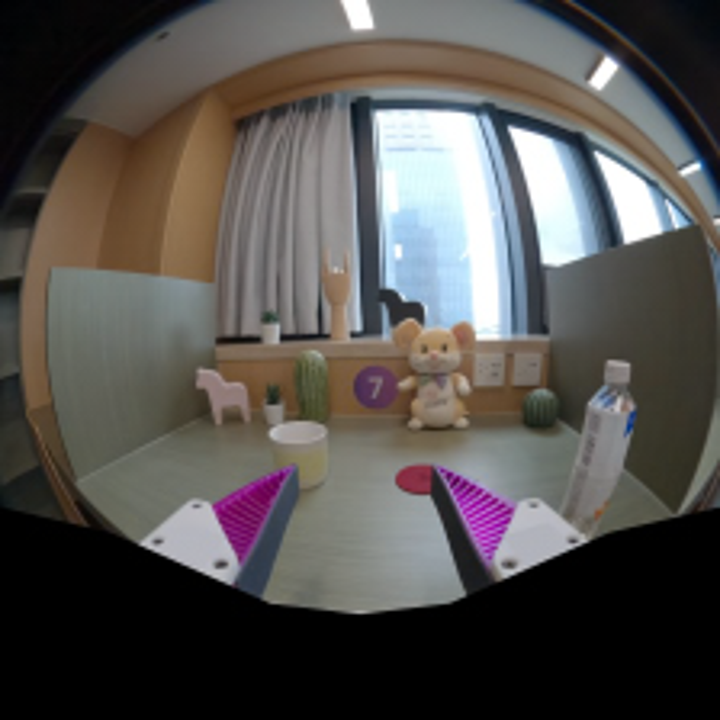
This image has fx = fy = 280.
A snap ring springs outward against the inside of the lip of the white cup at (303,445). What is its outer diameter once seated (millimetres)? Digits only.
86
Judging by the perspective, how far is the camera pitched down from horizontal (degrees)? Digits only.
7
